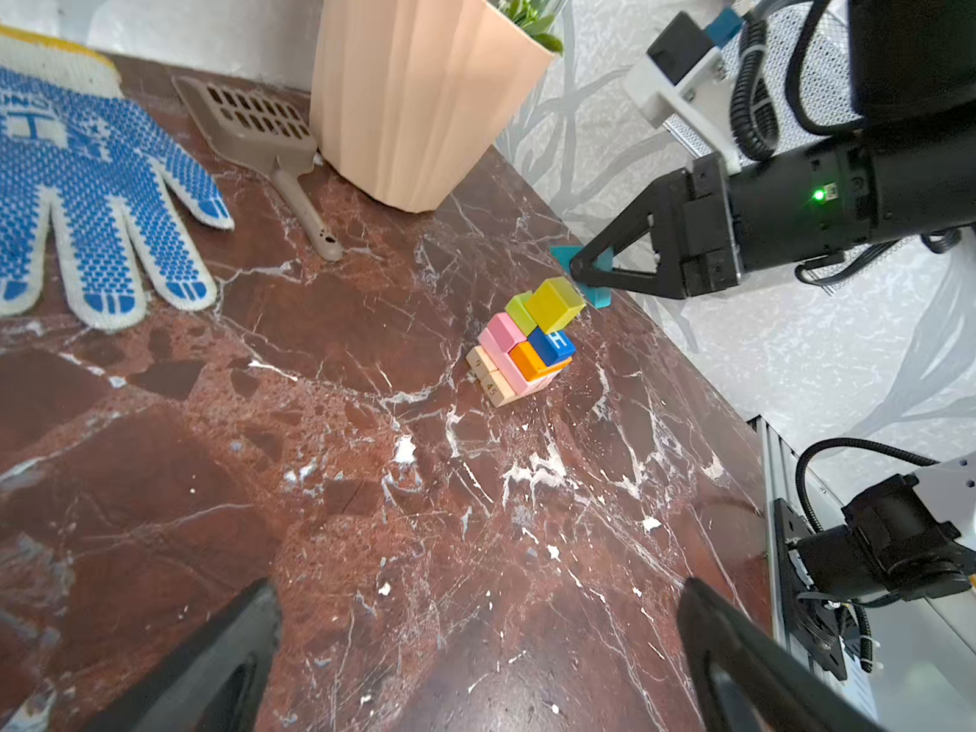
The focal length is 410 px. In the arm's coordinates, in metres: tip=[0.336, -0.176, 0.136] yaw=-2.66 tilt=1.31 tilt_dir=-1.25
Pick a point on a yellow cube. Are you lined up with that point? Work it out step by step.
Yellow cube: pixel (557, 303)
Where the gripper would land if lowered straight down: (315, 700)
Offset right in the picture ≈ 0.098 m
Offset up in the picture ≈ 0.225 m
Picture right, in the arm's axes = (cos(yaw), sin(yaw)) = (cos(-2.66), sin(-2.66)) = (-0.886, -0.463)
Picture up, in the arm's axes = (-sin(yaw), cos(yaw)) = (0.463, -0.886)
Move = offset right × picture right + offset up × picture up = 0.098 × (-0.886, -0.463) + 0.225 × (0.463, -0.886) = (0.017, -0.245) m
New position = tip + move = (0.336, -0.176) + (0.017, -0.245) = (0.353, -0.421) m
Length of the move = √(0.017² + (-0.245)²) = 0.246 m
Lined up (within 0.02 m)? 0.246 ≥ 0.02, so no
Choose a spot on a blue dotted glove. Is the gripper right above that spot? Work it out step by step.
Blue dotted glove: pixel (24, 156)
Where the gripper would land if lowered straight down: (315, 700)
Offset right in the picture ≈ -0.222 m
Offset up in the picture ≈ 0.205 m
Picture right, in the arm's axes = (cos(yaw), sin(yaw)) = (cos(-2.66), sin(-2.66)) = (-0.886, -0.463)
Picture up, in the arm's axes = (-sin(yaw), cos(yaw)) = (0.463, -0.886)
Move = offset right × picture right + offset up × picture up = -0.222 × (-0.886, -0.463) + 0.205 × (0.463, -0.886) = (0.292, -0.079) m
New position = tip + move = (0.336, -0.176) + (0.292, -0.079) = (0.628, -0.255) m
Length of the move = √(0.292² + (-0.079)²) = 0.302 m
Lined up (within 0.02 m)? 0.302 ≥ 0.02, so no
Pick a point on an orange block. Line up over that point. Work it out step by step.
Orange block: pixel (524, 357)
Where the gripper would land if lowered straight down: (315, 700)
Offset right in the picture ≈ 0.098 m
Offset up in the picture ≈ 0.208 m
Picture right, in the arm's axes = (cos(yaw), sin(yaw)) = (cos(-2.66), sin(-2.66)) = (-0.886, -0.463)
Picture up, in the arm's axes = (-sin(yaw), cos(yaw)) = (0.463, -0.886)
Move = offset right × picture right + offset up × picture up = 0.098 × (-0.886, -0.463) + 0.208 × (0.463, -0.886) = (0.009, -0.230) m
New position = tip + move = (0.336, -0.176) + (0.009, -0.230) = (0.345, -0.406) m
Length of the move = √(0.009² + (-0.230)²) = 0.230 m
Lined up before the move (within 0.02 m)? 0.230 ≥ 0.02, so no
